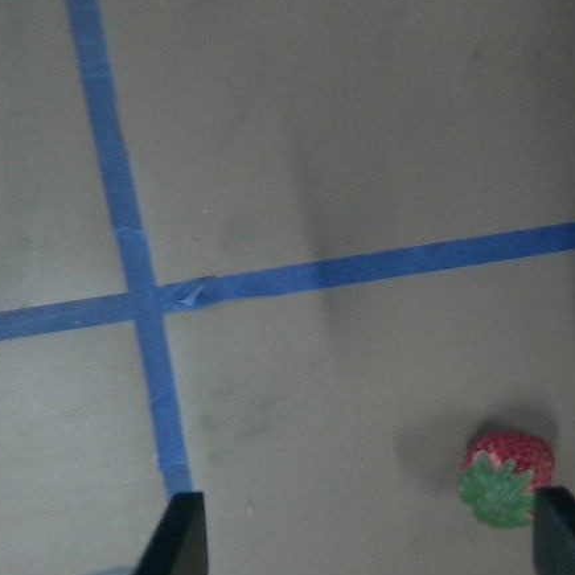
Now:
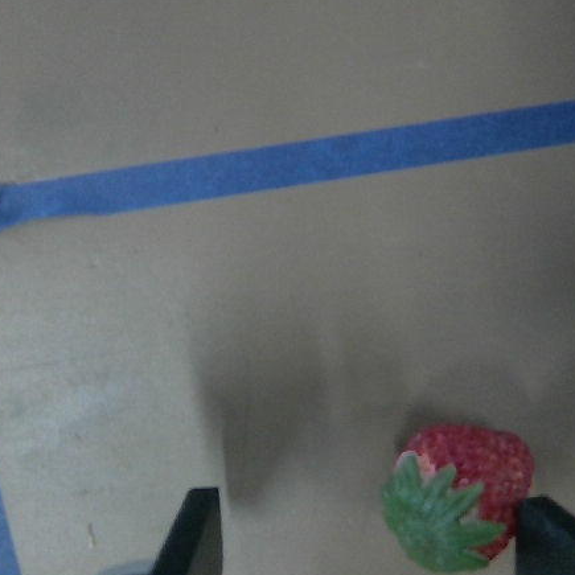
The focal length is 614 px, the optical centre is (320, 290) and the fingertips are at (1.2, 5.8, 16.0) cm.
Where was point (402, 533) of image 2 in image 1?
[479, 503]
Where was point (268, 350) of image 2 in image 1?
[376, 384]
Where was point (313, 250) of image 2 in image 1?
[410, 318]
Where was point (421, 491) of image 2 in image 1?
[494, 475]
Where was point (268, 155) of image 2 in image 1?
[382, 257]
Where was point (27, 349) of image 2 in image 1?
[216, 384]
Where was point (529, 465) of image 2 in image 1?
[552, 459]
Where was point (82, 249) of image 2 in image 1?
[257, 318]
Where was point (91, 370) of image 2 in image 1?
[258, 398]
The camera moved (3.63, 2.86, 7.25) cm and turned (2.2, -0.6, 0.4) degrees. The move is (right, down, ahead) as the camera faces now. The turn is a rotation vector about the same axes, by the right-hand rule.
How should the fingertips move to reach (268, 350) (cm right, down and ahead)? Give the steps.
Same point in image 1: (376, 384)
Lens distortion: small
Corrected for the turn = (376, 384) rotated by (-2.2, 0.6, -0.4) degrees = (384, 408)
Parallax in x = 384 − 268 = 116 px
Pixels from centre = 384 − 320 = 64 px
Depth = (focal length × move right − pixels from centre × move ahead) / parallax = (614 × 3.63 − 64 × 7.25) / 116 = (2228.82 − 464) / 116 = 1764.82 / 116 = 15.2 cm
Right of the camera = (x − centre x) × depth / focal length = (268 − 320) × 15.2 / 614 = -1.3 cm
Down from the camera = (y − centre y) × depth / focal length = (350 − 290) × 15.2 / 614 = 1.5 cm
From the fingertips = (right, down, depth) − fingertips = (-1.3, 1.5, 15.2) − (1.2, 5.8, 16.0) = (-2.5, -4.3, -0.8) cm
Would closing now pinch that exact spot? no
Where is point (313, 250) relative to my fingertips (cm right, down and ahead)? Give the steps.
Same point in image 1: (410, 318)
Lens distortion: small
Corrected for the turn = (410, 318) rotated by (-2.2, 0.6, -0.4) degrees = (417, 341)
Parallax in x = 417 − 313 = 104 px
Pixels from centre = 417 − 320 = 97 px
Depth = (focal length × move right − pixels from centre × move ahead) / parallax = (614 × 3.63 − 97 × 7.25) / 104 = (2228.82 − 703.25) / 104 = 1525.57 / 104 = 14.7 cm
Right of the camera = (x − centre x) × depth / focal length = (313 − 320) × 14.7 / 614 = -0.2 cm
Down from the camera = (y − centre y) × depth / focal length = (250 − 290) × 14.7 / 614 = -1.0 cm
From the fingertips = (right, down, depth) − fingertips = (-0.2, -1.0, 14.7) − (1.2, 5.8, 16.0) = (-1.4, -6.8, -1.3) cm
Would closing now pinch that exact spot? no
